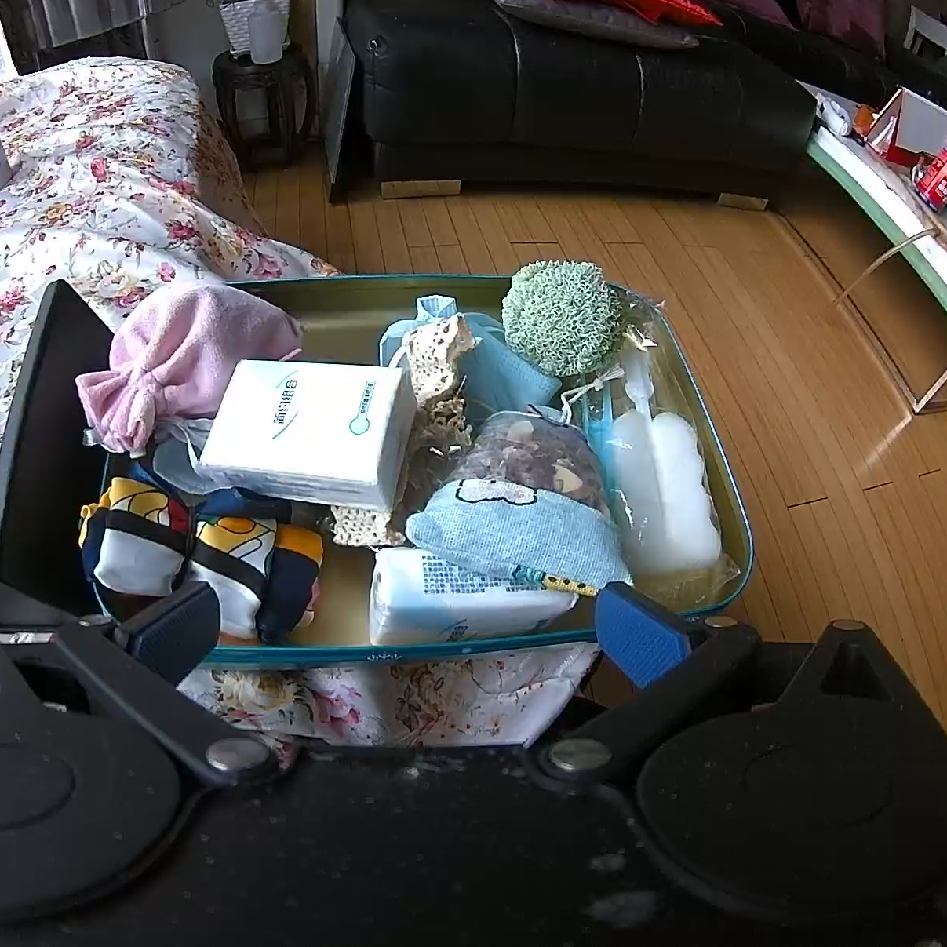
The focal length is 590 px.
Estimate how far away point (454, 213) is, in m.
1.005
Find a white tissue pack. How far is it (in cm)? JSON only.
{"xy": [311, 431], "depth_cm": 20.3}
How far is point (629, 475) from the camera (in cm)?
26.1
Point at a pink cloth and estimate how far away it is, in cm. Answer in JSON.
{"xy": [187, 366], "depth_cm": 22.7}
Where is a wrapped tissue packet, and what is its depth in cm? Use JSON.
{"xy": [451, 599], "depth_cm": 19.4}
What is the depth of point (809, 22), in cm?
147.3
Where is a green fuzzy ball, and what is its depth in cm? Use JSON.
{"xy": [562, 314], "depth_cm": 26.5}
